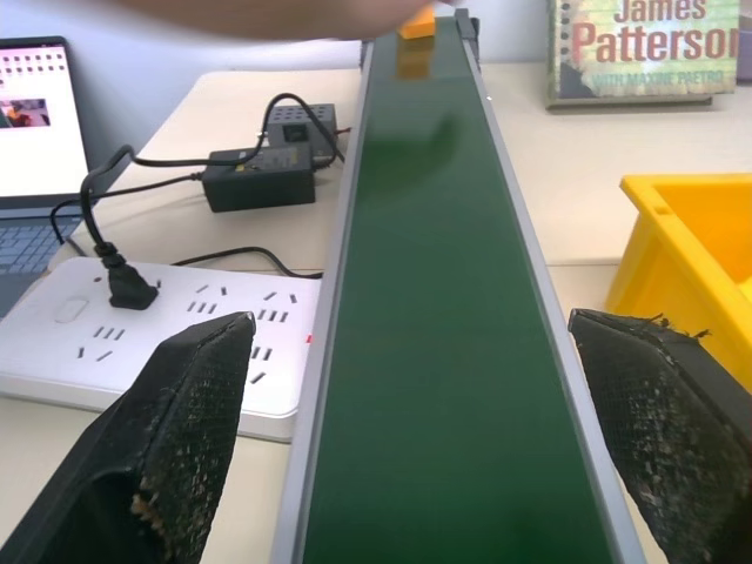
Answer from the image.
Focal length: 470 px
[request] Suppose someone mistakenly exchanged the positions of the conveyor and the black adapter. Would the black adapter end up on the right or left of the conveyor from this camera's view?
[reply] Right.
[request] Counting pixel rows from the top of the image, which of the black adapter or the conveyor has the higher row index?
[reply] The conveyor.
[request] If the robot pushed the white power strip sideways toward the black adapter, would it push to the right or left, as seen by the camera?
[reply] Right.
[request] Pushing the conveyor away from the white power strip: left or right, camera view?
[reply] Right.
[request] Towing the conveyor and the white power strip away from the lens together, is the conveyor the trailing one?
[reply] Yes.
